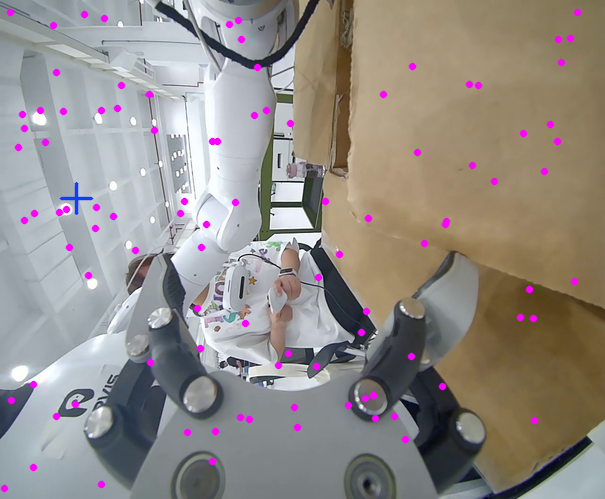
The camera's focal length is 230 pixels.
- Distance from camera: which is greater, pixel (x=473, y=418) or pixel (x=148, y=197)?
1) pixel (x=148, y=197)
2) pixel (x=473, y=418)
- 1
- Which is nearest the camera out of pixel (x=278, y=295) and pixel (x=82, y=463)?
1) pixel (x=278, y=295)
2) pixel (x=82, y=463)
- 2
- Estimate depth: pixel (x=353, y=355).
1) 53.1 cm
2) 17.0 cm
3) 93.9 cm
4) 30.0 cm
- 3
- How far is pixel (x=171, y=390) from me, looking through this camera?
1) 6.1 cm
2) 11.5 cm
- 1
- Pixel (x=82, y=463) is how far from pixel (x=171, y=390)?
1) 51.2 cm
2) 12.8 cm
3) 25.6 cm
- 3
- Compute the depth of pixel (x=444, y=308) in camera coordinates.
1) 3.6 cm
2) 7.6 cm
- 2
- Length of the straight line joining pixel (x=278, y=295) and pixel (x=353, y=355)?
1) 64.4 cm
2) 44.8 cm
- 2
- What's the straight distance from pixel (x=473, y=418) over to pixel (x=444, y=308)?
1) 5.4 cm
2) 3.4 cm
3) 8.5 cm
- 2
